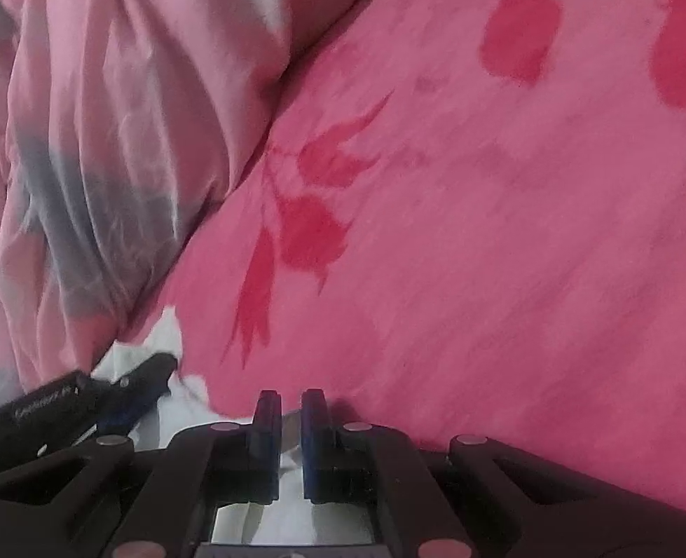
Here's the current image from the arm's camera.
(1) What's the camera depth reading for the point at <517, 35>?
Solution: around 17.2 cm
(2) Is the point at <478, 413> more than 9 cm from where the picture was taken? (Y/N)
Solution: Y
(3) At what distance from the camera does the point at <376, 197> appear?
Solution: around 20.0 cm
(4) What's the distance from my viewpoint to the point at <180, 47>?
Solution: around 31.0 cm
(5) Depth reading at the point at <286, 80>?
Solution: around 34.2 cm
(6) Depth of the point at <92, 304> from the viewer?
Solution: around 36.8 cm
(7) dist the point at <478, 413> to the point at <92, 304>?
Solution: around 33.6 cm
(8) what is distance of the point at <125, 209> to the camera
Solution: around 33.9 cm
